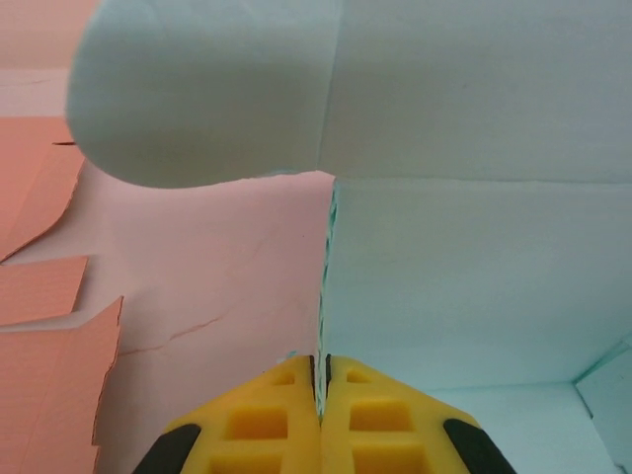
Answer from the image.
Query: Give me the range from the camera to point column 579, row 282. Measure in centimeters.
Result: Roughly 10.8 centimeters.
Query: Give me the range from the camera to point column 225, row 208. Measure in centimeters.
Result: Roughly 25.2 centimeters.
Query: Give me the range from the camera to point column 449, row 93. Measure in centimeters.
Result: Roughly 5.8 centimeters.
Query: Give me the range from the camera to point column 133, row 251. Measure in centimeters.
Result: Roughly 22.1 centimeters.
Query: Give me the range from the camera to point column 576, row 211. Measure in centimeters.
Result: Roughly 8.5 centimeters.
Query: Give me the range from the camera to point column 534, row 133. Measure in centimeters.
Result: Roughly 6.5 centimeters.
